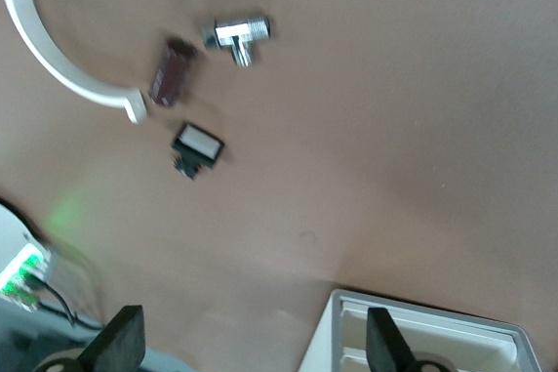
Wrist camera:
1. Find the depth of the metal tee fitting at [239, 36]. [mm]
It's about 321 mm away.
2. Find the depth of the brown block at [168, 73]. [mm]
It's about 348 mm away.
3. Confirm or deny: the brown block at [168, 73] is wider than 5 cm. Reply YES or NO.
NO
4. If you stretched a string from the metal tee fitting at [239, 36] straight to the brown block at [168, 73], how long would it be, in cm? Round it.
Somewhere around 8 cm.
